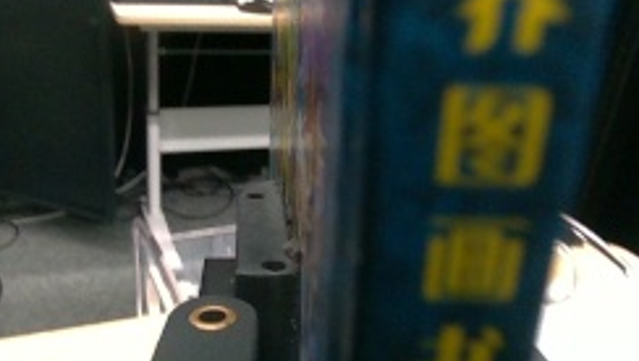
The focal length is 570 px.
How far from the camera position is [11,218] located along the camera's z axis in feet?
5.952

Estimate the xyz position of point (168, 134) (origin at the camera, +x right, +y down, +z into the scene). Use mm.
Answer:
(-494, -149, 1818)

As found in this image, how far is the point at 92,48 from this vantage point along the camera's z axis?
4.702 feet

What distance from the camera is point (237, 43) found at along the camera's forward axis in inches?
75.27

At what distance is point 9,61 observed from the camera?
1561 mm

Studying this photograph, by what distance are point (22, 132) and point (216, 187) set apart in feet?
2.508

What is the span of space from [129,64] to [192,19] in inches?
20.72

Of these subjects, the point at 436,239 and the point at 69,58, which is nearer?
the point at 436,239

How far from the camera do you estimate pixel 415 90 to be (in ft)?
0.134

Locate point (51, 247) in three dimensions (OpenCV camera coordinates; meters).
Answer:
(-0.840, 0.209, 1.688)

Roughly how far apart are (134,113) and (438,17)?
6.335 ft

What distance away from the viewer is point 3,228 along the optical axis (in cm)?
175.3

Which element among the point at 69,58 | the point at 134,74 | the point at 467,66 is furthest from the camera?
the point at 134,74

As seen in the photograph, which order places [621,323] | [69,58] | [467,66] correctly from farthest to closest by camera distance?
[69,58], [621,323], [467,66]

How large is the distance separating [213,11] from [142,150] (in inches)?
26.15

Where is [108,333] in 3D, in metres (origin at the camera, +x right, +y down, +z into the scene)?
(-0.166, 0.121, 0.428)

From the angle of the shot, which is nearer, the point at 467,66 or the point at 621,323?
the point at 467,66

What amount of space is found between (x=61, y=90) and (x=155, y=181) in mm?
428

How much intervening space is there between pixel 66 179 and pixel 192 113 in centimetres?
45.1

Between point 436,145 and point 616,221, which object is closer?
point 436,145

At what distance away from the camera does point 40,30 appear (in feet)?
4.854

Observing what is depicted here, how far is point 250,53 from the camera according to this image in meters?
1.944

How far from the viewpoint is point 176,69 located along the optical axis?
73.77 inches
